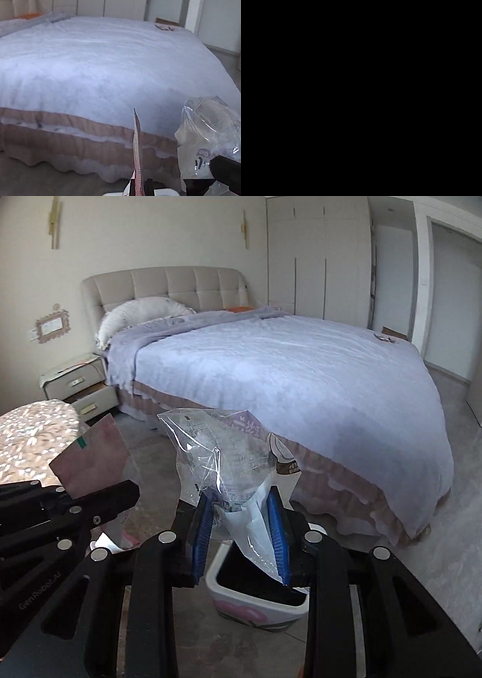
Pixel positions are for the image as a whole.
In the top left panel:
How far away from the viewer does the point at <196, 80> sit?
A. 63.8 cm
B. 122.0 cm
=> A. 63.8 cm
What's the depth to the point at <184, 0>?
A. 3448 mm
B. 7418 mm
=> A. 3448 mm
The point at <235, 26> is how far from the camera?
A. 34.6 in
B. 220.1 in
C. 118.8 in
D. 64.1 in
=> C. 118.8 in
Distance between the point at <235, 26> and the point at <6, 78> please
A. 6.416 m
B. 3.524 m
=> B. 3.524 m
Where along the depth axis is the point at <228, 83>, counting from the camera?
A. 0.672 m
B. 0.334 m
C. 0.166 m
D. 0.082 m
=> A. 0.672 m
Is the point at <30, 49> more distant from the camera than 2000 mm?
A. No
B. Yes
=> A. No
